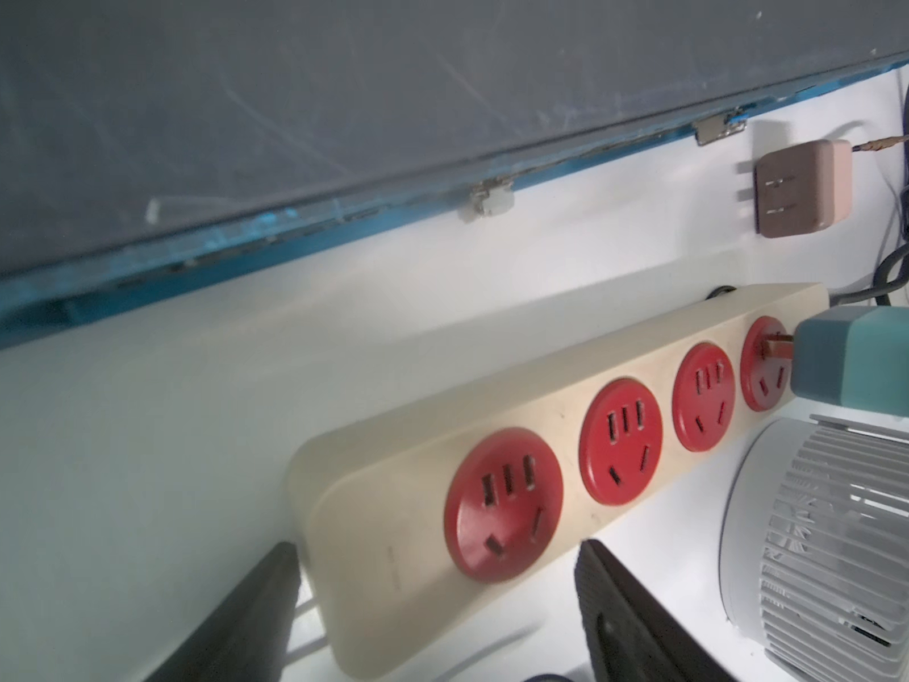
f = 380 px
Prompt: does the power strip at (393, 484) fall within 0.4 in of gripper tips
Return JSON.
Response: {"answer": false}

